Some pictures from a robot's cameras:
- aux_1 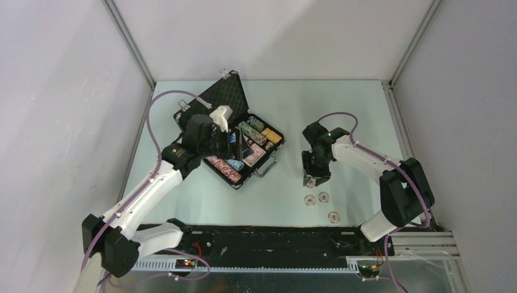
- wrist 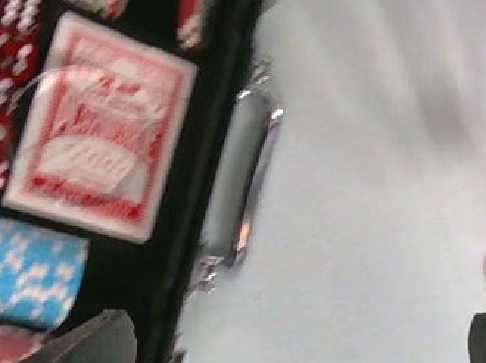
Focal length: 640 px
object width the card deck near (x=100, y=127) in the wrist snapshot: 6.7 cm
